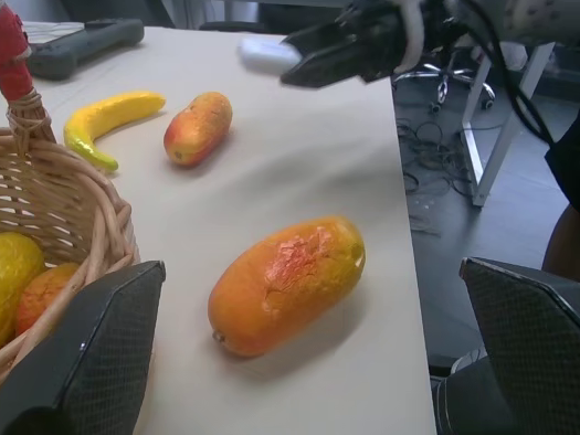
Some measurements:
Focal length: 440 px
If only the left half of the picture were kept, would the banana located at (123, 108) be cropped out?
No
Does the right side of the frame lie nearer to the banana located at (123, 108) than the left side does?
No
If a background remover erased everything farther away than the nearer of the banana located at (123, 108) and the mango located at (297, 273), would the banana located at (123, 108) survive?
No
